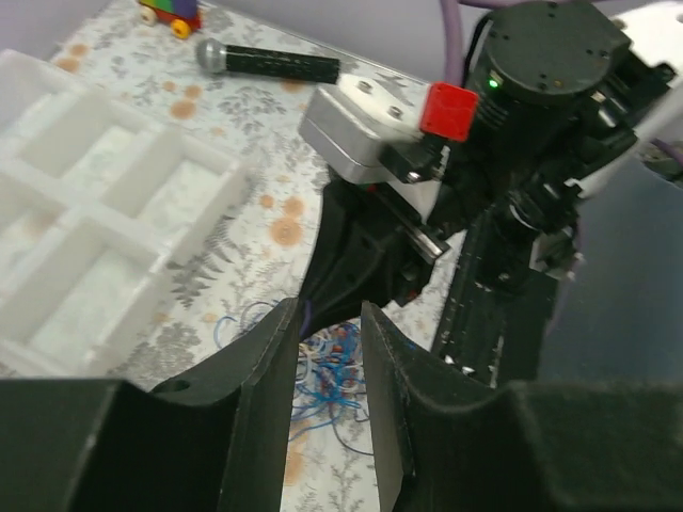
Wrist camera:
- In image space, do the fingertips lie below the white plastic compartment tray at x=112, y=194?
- Yes.
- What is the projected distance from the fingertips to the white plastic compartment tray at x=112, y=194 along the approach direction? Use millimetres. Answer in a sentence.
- In the pointing direction, the distance still to close between the jaws and the white plastic compartment tray is 293 millimeters.
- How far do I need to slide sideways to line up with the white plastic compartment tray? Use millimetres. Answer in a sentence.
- The side-to-side move that centers the gripper on the white plastic compartment tray is 264 millimeters to the left.
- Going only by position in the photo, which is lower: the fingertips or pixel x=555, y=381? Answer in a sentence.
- In the photo, pixel x=555, y=381 appears lower than the fingertips.
